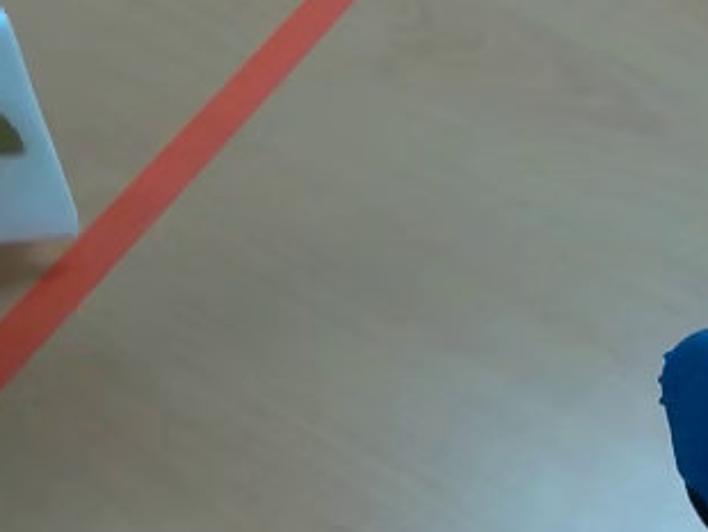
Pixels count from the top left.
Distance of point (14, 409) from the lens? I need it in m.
0.321 m.

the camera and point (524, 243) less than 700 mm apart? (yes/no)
Yes.

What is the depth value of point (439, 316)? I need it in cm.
34.6 cm.

